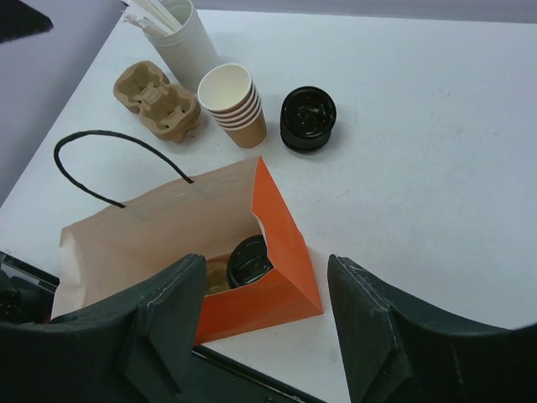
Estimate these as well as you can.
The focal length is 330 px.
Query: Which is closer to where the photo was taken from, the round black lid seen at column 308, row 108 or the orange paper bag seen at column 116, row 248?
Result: It's the orange paper bag.
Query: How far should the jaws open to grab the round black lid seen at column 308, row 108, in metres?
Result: My estimate is 0.087 m.
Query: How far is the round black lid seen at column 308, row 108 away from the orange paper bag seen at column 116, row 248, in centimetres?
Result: 35.8 cm or so.
